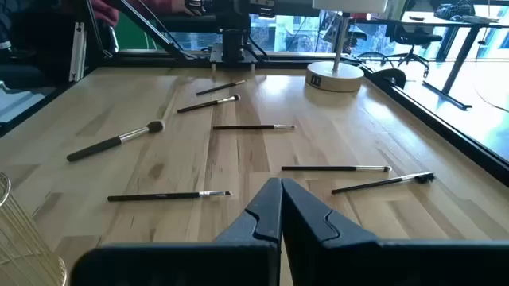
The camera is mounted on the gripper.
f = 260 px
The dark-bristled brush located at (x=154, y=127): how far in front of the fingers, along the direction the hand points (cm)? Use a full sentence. Along the gripper's pointing direction, the dark-bristled brush located at (x=154, y=127) lies ahead of the fingertips by 30.6cm.
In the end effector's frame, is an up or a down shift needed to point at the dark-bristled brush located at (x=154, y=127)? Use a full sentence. In gripper coordinates, pointing straight at the dark-bristled brush located at (x=154, y=127) requires the gripper to move down.
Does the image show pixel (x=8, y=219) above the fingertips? No.
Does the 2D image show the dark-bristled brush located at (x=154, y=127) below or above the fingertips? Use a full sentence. In the 2D image, the dark-bristled brush located at (x=154, y=127) is above the fingertips.
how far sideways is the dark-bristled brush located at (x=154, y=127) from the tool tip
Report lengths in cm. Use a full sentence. In the left-right direction, the dark-bristled brush located at (x=154, y=127) is displaced from the claw by 18.1cm to the left.
